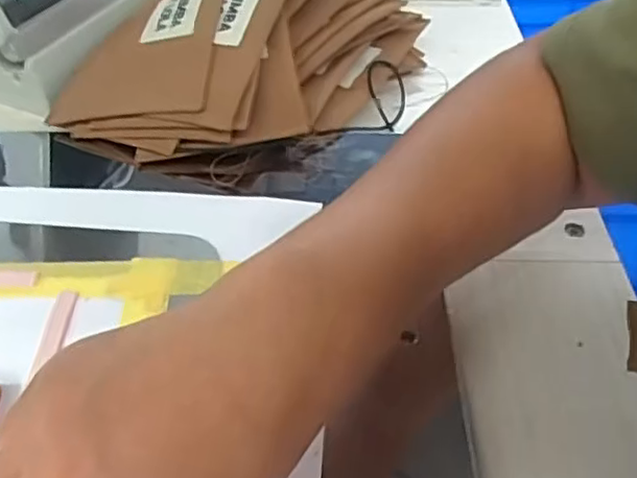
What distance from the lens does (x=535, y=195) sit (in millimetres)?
314

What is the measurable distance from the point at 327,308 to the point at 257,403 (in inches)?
1.57

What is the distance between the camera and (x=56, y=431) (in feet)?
0.654

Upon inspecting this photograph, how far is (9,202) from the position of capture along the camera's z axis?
0.403 metres

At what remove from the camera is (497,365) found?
34.5cm

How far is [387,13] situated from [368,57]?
37 millimetres

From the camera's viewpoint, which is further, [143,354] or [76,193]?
[76,193]

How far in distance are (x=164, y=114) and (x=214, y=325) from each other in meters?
0.242

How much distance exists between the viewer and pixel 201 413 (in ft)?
0.673

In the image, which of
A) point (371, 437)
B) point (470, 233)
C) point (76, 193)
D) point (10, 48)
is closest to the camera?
point (470, 233)

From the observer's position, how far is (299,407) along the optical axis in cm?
21.6

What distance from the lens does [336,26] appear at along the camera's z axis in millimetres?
491

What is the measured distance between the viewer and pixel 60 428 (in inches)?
7.84

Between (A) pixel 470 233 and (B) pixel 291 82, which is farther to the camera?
(B) pixel 291 82

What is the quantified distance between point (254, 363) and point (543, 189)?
0.573 ft

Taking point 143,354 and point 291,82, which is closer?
point 143,354

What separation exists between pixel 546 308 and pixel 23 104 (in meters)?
0.397

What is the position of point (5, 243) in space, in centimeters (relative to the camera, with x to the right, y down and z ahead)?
(-18.2, 0.3, 39.3)

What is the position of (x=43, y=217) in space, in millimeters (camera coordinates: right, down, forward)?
(-162, -13, 396)

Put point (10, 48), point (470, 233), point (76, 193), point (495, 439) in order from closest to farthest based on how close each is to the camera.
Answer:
point (470, 233) < point (495, 439) < point (76, 193) < point (10, 48)

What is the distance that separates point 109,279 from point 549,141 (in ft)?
0.772

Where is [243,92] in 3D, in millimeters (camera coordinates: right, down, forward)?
(-47, -93, 426)

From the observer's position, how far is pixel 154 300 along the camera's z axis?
0.354 m
